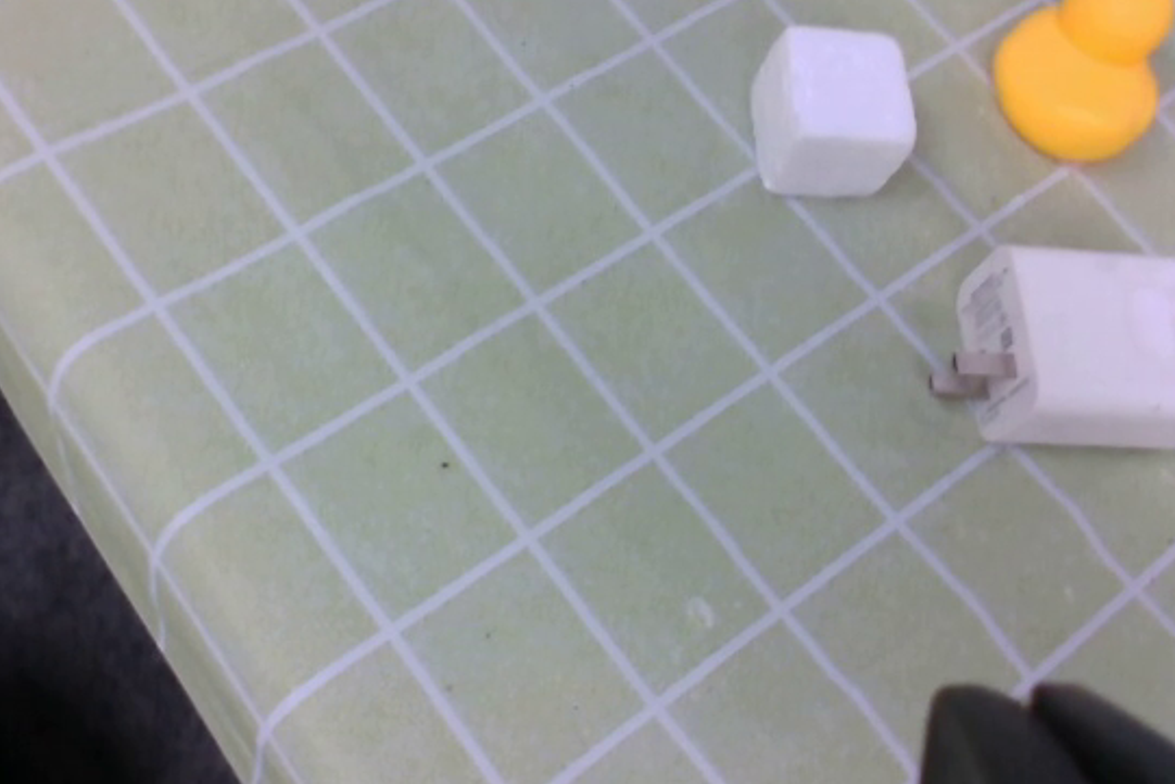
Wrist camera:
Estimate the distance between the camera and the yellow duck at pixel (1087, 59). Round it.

0.36 meters

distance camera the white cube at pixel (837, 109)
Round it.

0.34 meters

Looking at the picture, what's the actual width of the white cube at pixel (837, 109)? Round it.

0.04 meters

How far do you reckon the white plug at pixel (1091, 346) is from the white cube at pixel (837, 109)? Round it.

0.09 meters

